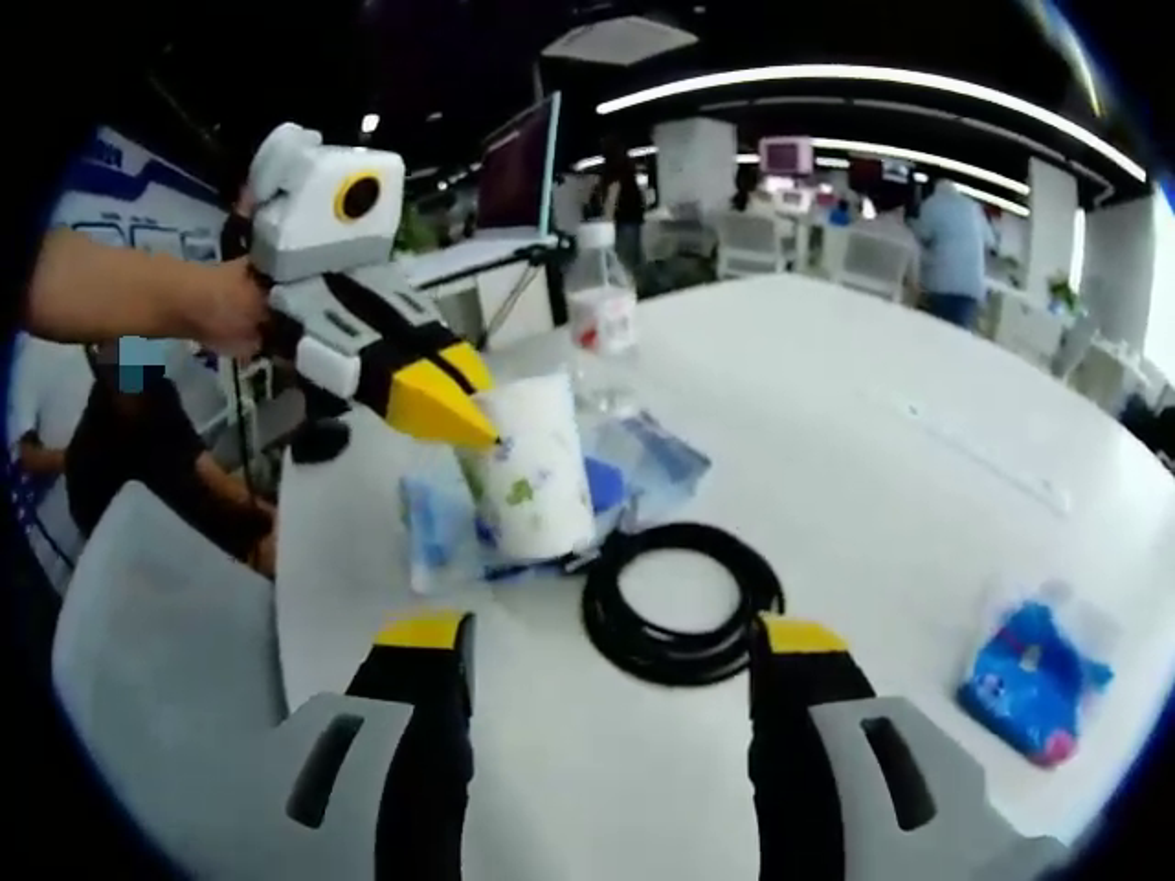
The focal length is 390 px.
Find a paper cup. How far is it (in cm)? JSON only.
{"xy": [527, 485], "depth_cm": 16.5}
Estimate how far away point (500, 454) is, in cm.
16.0
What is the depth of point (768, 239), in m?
2.287
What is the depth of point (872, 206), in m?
2.049
